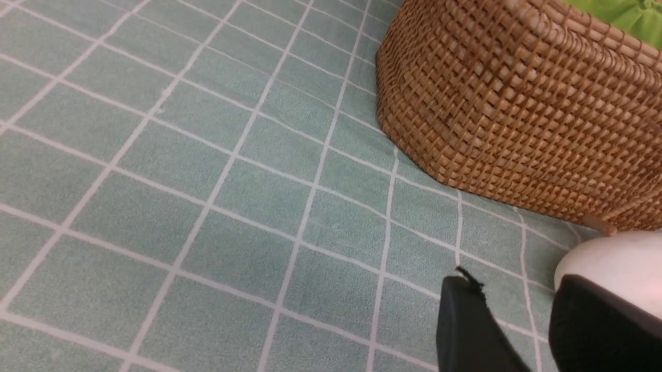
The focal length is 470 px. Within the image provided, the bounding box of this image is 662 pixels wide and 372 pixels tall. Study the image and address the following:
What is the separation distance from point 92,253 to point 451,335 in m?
0.16

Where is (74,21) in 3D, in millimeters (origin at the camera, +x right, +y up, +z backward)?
(-154, 102, -279)

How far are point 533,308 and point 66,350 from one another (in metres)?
0.24

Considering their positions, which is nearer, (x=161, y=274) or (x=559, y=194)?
(x=161, y=274)

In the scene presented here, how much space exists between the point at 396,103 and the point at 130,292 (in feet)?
0.68

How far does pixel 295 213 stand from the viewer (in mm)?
251

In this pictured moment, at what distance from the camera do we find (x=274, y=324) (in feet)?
0.67

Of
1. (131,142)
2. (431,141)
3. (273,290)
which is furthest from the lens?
(431,141)

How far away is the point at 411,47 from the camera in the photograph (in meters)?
0.31

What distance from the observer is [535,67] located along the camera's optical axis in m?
0.25

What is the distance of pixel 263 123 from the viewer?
287 millimetres

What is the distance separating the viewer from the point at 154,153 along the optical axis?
0.24 meters

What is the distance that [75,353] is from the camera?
0.553 feet

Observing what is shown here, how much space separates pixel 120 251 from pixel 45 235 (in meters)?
0.03

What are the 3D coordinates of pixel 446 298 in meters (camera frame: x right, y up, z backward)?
(0.025, -0.024, -0.104)

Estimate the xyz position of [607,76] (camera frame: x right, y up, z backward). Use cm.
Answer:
(14.8, 6.2, -25.4)

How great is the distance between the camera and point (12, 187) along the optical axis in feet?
0.65

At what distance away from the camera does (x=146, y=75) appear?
0.897 feet

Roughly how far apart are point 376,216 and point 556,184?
132 mm

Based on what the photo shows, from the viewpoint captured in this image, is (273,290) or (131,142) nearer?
(273,290)

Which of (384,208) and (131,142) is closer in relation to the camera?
(131,142)

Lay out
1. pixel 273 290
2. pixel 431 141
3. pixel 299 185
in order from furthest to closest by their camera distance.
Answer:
pixel 431 141, pixel 299 185, pixel 273 290

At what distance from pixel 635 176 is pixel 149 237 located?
300 millimetres
